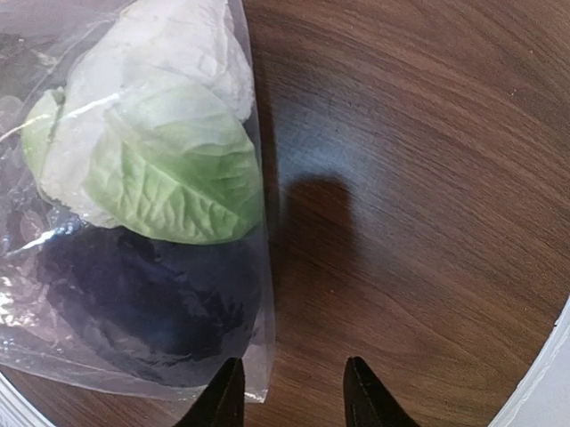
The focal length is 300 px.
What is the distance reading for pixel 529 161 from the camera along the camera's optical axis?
14.8 cm

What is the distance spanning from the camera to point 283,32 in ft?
0.516

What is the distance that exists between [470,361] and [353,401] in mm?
140

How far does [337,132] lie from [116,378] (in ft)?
0.770

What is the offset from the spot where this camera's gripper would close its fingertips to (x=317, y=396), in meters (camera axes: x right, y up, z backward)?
(0.016, -0.064, -0.076)

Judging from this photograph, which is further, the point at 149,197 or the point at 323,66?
the point at 323,66

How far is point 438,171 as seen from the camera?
0.506ft

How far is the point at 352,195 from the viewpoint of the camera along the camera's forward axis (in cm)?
15.9

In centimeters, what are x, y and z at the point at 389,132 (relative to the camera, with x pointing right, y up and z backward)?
(5.5, 4.4, -15.6)

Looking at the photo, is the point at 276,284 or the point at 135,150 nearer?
the point at 135,150

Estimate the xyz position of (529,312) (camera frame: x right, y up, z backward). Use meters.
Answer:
(0.164, -0.069, -0.153)

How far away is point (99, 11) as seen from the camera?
0.163 metres

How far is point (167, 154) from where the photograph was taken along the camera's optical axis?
91mm

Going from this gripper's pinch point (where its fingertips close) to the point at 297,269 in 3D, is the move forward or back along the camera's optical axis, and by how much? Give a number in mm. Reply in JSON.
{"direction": "forward", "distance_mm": 72}

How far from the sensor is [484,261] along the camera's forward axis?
6.08 inches

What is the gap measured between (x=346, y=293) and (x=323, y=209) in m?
0.048

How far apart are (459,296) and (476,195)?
6.1 centimetres

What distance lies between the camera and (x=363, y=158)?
0.158 metres

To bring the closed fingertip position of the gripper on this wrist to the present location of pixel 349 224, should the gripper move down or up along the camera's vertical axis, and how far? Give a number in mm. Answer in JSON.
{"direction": "up", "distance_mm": 48}

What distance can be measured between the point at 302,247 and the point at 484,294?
0.386ft

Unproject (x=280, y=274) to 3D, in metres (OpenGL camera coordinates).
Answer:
(-0.005, -0.035, -0.165)

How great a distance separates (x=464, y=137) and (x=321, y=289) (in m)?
0.121

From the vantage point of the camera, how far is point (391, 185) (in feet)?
0.516

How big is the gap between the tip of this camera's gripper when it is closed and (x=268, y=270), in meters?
0.078
